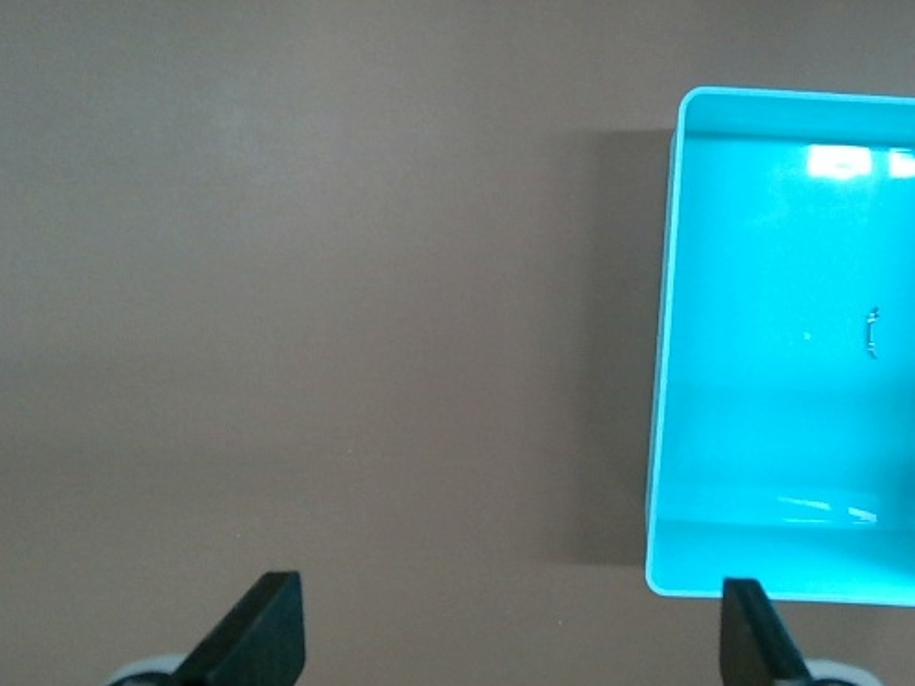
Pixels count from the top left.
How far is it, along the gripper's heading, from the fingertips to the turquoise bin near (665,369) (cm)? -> 28 cm forward.
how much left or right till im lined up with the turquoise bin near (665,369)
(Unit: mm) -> Estimate: 75 mm right.
